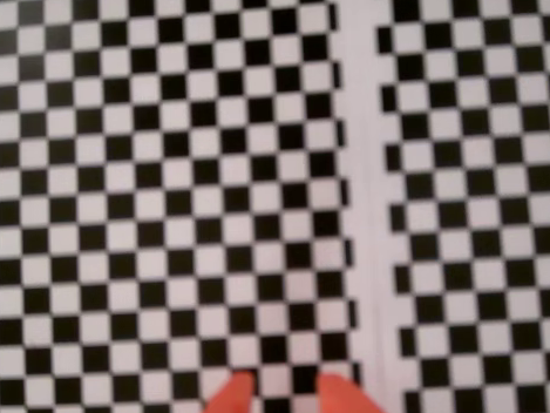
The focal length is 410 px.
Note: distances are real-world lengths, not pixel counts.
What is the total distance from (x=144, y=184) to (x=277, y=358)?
47mm

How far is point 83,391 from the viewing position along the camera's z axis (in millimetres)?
91

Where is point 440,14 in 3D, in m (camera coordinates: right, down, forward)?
(0.035, -0.041, 0.084)

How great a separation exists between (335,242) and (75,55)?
70mm

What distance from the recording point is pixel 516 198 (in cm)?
8.4

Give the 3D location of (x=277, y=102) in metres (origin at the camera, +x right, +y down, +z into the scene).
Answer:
(0.000, -0.023, 0.088)

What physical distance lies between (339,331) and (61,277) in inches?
2.36

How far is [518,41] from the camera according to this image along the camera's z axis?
0.272ft

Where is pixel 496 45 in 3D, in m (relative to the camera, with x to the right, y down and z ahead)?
(0.048, -0.035, 0.084)

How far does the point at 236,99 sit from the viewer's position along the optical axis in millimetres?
88

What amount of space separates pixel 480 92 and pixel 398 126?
1.9 cm

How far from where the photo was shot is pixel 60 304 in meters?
0.09

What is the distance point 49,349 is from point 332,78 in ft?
0.27

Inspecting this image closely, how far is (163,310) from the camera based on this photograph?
0.09m

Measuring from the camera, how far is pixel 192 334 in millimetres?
88

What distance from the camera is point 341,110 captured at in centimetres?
8.7

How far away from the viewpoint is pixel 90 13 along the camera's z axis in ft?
0.30

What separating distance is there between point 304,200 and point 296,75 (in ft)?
0.09
